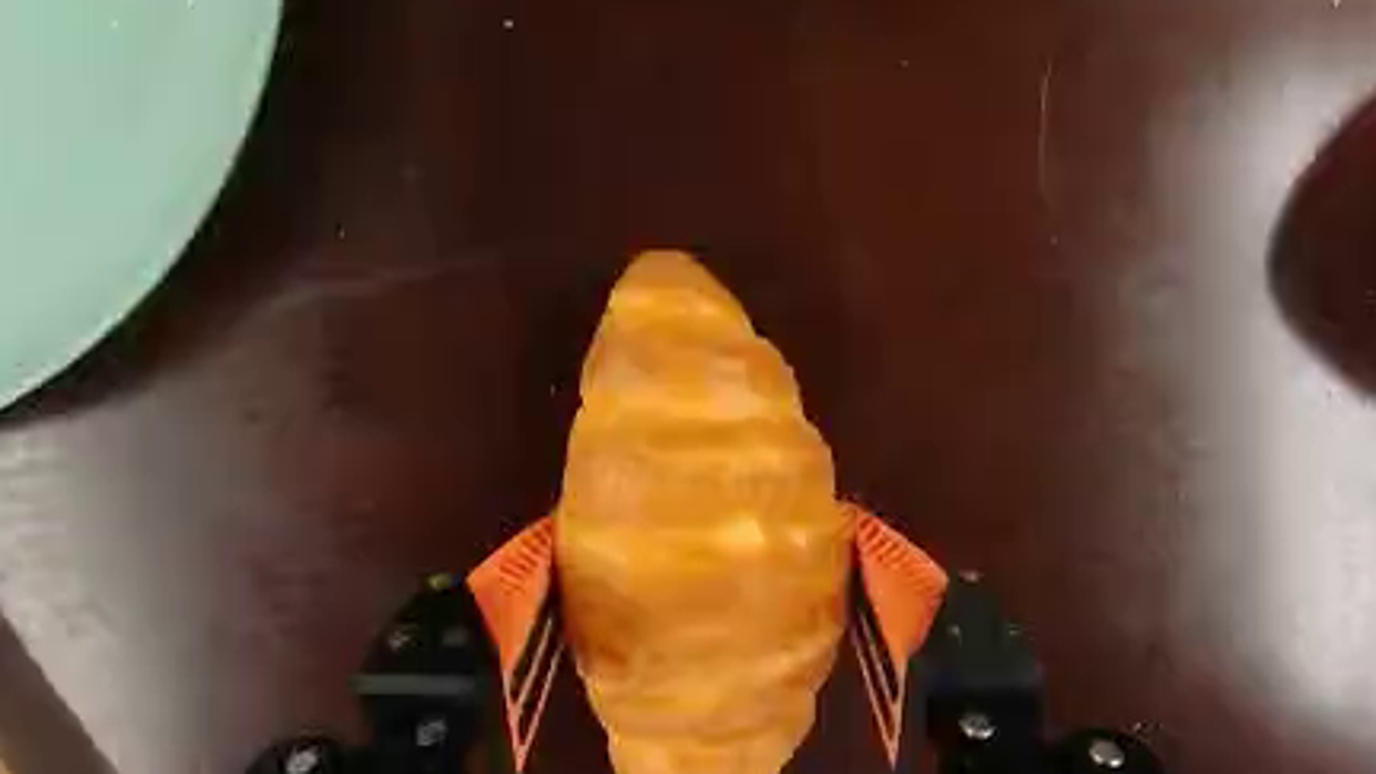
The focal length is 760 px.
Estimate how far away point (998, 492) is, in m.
0.194
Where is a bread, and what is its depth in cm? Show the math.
Pixel: (702, 530)
Opposite edges: (559, 562), (845, 562)
Span in the image = 845 − 559 = 286 px
Real span ≈ 5.9 cm
Depth = focal length × real span ÷ span in the image = 760 × 5.9 ÷ 286 = 15.7 cm
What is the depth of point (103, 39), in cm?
16.9
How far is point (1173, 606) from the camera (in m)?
0.198
